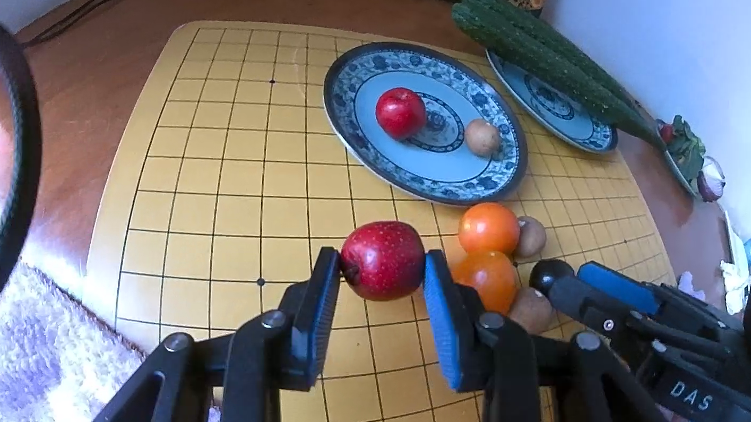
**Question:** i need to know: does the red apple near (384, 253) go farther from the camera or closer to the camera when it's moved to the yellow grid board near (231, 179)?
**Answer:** Farther.

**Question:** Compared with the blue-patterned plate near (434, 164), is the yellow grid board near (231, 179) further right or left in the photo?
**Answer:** Left.

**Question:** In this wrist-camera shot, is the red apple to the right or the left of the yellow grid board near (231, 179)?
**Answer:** Right.

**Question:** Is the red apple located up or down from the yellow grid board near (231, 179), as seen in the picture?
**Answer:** Down.

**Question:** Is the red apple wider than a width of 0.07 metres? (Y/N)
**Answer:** N.

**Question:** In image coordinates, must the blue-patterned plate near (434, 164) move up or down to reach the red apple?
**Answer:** Down.

